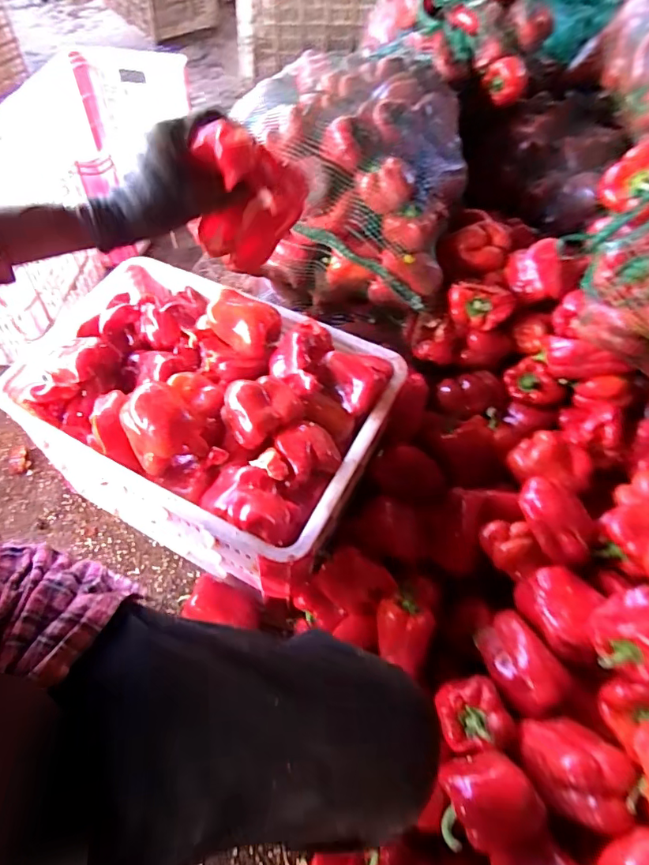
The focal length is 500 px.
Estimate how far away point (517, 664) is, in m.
0.596
